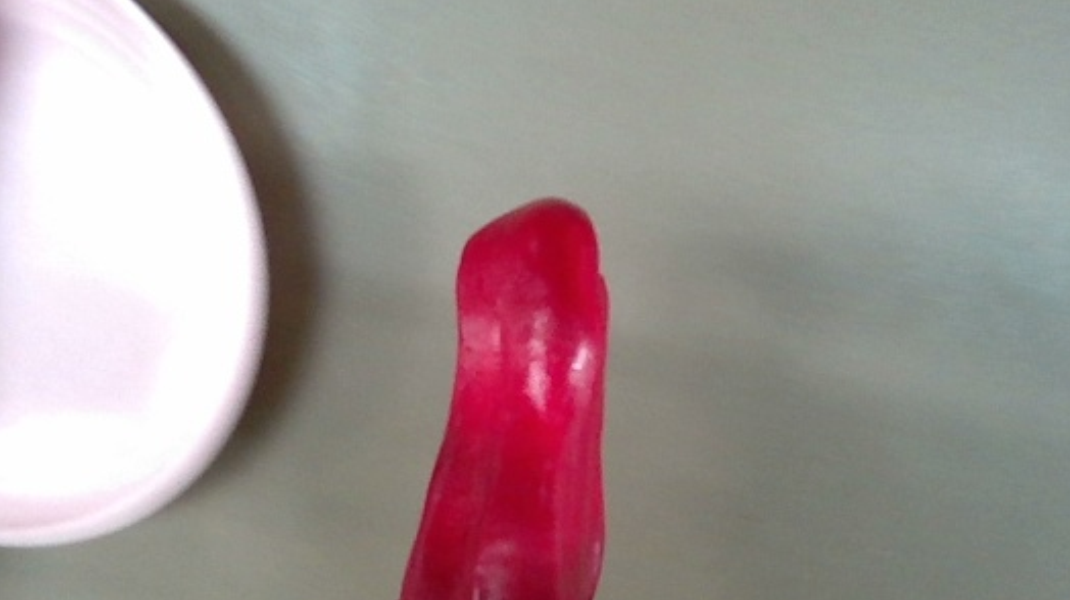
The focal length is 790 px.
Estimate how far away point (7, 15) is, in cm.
24.3
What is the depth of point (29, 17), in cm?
24.3
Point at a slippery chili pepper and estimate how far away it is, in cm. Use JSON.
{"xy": [503, 570], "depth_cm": 12.5}
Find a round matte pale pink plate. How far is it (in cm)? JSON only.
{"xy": [82, 260], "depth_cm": 26.4}
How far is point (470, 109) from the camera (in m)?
0.249
